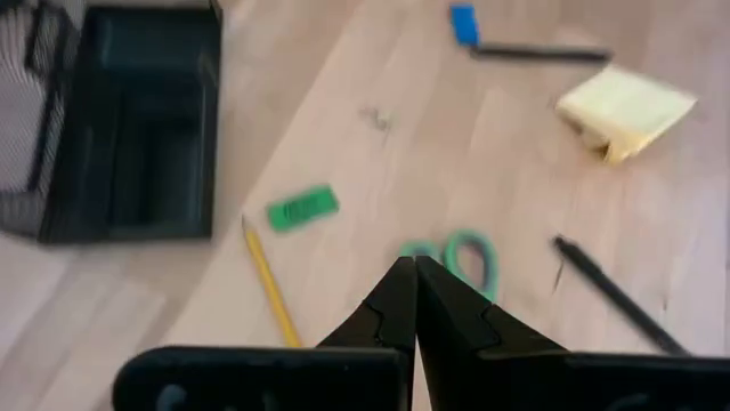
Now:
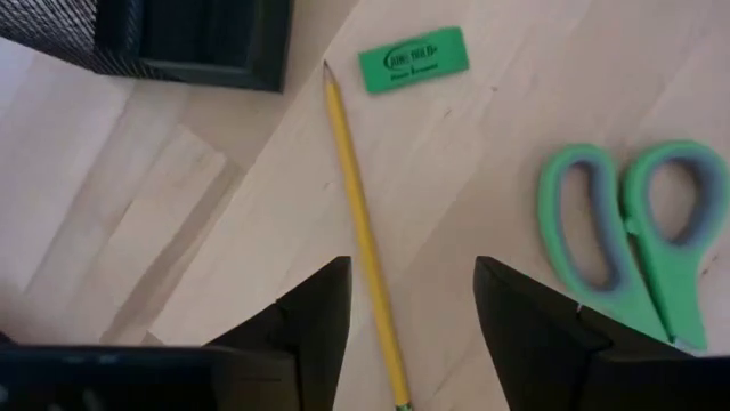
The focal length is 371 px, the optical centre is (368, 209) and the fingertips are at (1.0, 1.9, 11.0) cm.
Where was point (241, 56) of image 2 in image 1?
[179, 221]
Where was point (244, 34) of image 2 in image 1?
[181, 206]
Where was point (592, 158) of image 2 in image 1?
[424, 244]
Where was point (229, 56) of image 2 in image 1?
[170, 222]
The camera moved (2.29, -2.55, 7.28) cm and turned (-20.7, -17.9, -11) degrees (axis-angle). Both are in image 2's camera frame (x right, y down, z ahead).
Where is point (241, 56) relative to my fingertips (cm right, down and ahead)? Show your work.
Match in image 1: (179, 221)
Lens distortion: small
Corrected for the turn = (179, 221) rotated by (20.7, 17.9, 11) degrees = (315, 63)
Shift in x = 315 - 241 = 74 px
Pixels from centre = 315 - 368 = -53 px
Depth = (focal length · move right - pixels from centre · move ahead) / shift = (371 · 2.29 - (-53) · 7.28) / 74 = (849.59 - (-385.84)) / 74 = 1235.43 / 74 = 16.7 cm
Right of the camera = (x - centre x) · depth / focal length = (241 - 368) · 16.7 / 371 = -5.7 cm
Down from the camera = (y - centre y) · depth / focal length = (56 - 209) · 16.7 / 371 = -6.9 cm
From the fingertips = (right, down, depth) - fingertips = (-5.7, -6.9, 16.7) - (1.0, 1.9, 11.0) = (-6.7, -8.8, 5.7) cm
Between the fingers? no
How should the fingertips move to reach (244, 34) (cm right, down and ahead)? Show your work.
Match in image 1: (181, 206)
Lens distortion: small
Corrected for the turn = (181, 206) rotated by (20.7, 17.9, 11) degrees = (318, 47)
Shift in x = 318 - 244 = 74 px
Pixels from centre = 318 - 368 = -50 px
Depth = (focal length · move right - pixels from centre · move ahead) / shift = (371 · 2.29 - (-50) · 7.28) / 74 = (849.59 - (-364)) / 74 = 1213.59 / 74 = 16.4 cm
Right of the camera = (x - centre x) · depth / focal length = (244 - 368) · 16.4 / 371 = -5.5 cm
Down from the camera = (y - centre y) · depth / focal length = (34 - 209) · 16.4 / 371 = -7.7 cm
From the fingertips = (right, down, depth) - fingertips = (-5.5, -7.7, 16.4) - (1.0, 1.9, 11.0) = (-6.5, -9.6, 5.4) cm
Between the fingers? no
